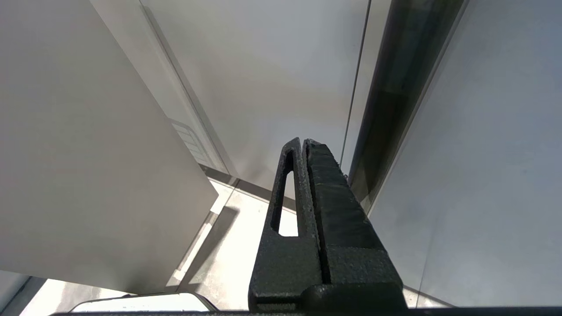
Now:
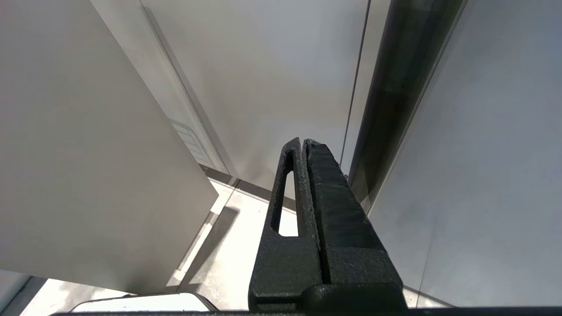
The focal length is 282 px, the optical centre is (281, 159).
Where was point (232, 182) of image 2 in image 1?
[231, 182]
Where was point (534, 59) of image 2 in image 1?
[536, 60]
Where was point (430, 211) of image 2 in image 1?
[430, 212]
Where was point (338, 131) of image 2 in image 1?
[338, 132]
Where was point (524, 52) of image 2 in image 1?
[525, 53]
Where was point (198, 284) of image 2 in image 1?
[198, 284]
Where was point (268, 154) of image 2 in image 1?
[268, 154]
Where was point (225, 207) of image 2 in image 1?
[224, 207]
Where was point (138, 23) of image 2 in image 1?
[137, 23]
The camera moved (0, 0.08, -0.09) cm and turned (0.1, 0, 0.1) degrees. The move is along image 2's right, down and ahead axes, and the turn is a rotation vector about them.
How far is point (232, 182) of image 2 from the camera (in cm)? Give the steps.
In image 1: (231, 182)
Lens distortion: small
With the camera's turn undone = (231, 182) rotated by (-0.1, 0, -0.1) degrees = (231, 183)
Parallax in x = 231 - 232 = -1 px, too small to triangulate
Depth ≈ 91.4 cm
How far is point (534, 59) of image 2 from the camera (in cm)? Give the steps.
In image 1: (536, 60)
Lens distortion: too large to triangulate
Depth ≈ 17.5 cm
